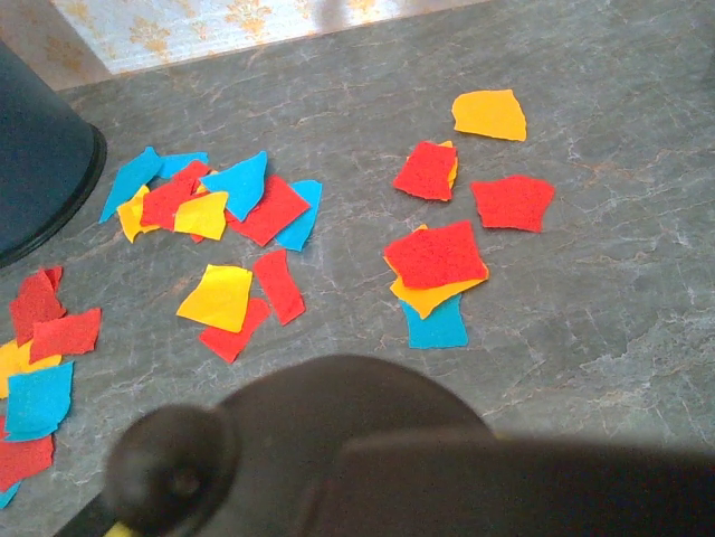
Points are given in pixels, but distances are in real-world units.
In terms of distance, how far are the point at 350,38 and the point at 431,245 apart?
315 millimetres

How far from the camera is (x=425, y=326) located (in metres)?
0.308

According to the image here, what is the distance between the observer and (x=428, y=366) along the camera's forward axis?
11.54 inches

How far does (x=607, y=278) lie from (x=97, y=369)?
1.306 ft

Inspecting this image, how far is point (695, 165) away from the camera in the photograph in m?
0.320

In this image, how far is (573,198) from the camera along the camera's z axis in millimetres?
330

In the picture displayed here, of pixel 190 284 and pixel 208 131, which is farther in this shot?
pixel 208 131

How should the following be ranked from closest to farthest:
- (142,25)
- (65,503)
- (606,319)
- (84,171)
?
(606,319), (65,503), (84,171), (142,25)

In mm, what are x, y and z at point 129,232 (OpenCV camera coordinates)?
(-231, -32, 431)

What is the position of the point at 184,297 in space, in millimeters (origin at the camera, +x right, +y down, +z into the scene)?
(-153, 28, 376)

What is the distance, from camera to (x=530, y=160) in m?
0.359

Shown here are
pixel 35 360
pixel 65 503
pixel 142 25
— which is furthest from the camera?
pixel 142 25

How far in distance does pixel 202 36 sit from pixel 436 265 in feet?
1.495

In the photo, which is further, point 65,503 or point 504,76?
point 504,76

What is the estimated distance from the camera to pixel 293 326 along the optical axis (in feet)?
1.098

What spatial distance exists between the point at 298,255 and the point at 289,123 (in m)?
0.170

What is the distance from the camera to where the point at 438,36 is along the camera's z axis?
474 mm

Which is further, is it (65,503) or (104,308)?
(104,308)

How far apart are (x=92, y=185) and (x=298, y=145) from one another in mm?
245

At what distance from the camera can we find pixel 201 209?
415 millimetres

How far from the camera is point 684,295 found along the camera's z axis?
275 millimetres

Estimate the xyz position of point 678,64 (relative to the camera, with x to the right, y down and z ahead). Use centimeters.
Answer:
(27.2, -17.2, 37.1)

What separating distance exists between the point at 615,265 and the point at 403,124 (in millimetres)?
224
